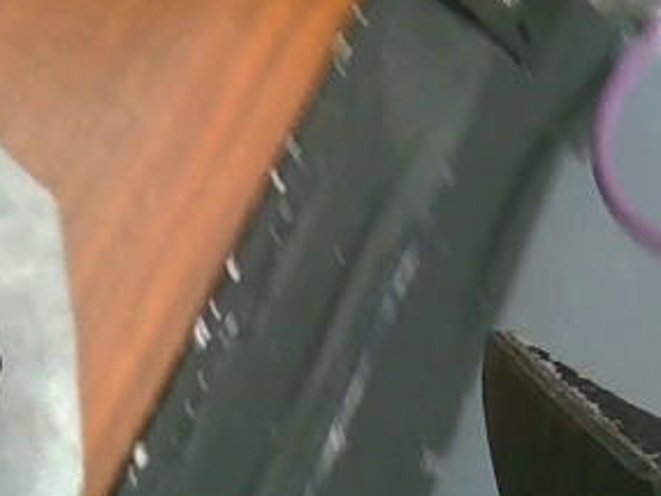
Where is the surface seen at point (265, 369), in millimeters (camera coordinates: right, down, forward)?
(-22, 40, 299)

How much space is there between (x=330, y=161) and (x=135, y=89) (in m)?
0.075

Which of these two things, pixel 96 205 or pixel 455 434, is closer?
pixel 96 205

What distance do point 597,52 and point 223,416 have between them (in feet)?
0.765

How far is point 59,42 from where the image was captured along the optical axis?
0.867 ft

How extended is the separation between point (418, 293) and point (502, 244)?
1.82 inches

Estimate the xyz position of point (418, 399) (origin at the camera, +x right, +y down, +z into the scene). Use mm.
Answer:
(31, 55, 332)

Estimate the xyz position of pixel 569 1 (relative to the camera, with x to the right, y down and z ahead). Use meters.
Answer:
(0.102, -0.106, 0.386)

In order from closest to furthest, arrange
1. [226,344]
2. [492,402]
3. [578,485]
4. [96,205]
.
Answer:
[578,485] → [492,402] → [96,205] → [226,344]

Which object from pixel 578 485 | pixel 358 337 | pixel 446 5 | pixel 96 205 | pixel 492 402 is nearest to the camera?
pixel 578 485

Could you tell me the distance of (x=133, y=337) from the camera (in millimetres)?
276

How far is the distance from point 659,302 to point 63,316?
0.907ft

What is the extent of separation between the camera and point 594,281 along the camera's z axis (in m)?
0.390

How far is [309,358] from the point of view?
12.14 inches

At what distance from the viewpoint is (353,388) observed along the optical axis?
1.039 ft

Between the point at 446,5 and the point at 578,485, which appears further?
the point at 446,5

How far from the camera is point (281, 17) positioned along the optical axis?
311 millimetres

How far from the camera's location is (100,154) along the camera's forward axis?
271 mm

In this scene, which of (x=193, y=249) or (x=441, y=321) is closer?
(x=193, y=249)

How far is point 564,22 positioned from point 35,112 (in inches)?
9.16

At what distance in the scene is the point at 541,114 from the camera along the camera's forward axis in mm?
376

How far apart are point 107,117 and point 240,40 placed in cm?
5.6

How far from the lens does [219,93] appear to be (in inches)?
11.64
